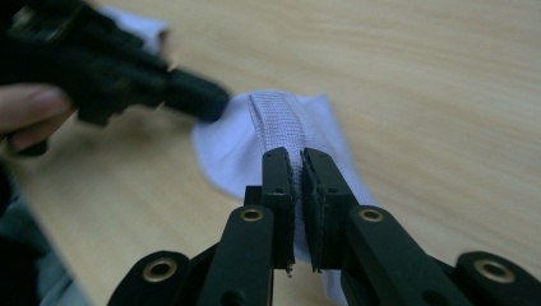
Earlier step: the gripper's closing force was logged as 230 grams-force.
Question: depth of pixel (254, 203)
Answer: Estimated at 83 mm.

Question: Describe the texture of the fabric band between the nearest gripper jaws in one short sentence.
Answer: The band has a fine ribbed knit texture.

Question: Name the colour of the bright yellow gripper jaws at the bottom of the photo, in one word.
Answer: Black

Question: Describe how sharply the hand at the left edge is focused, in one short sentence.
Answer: The hand at the left edge looks blurry and out of focus.

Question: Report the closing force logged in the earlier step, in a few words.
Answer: 230 grams-force

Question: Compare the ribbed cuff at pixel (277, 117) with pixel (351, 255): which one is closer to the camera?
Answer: That's pixel (351, 255).

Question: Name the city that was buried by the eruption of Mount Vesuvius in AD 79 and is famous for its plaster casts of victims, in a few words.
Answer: Pompeii

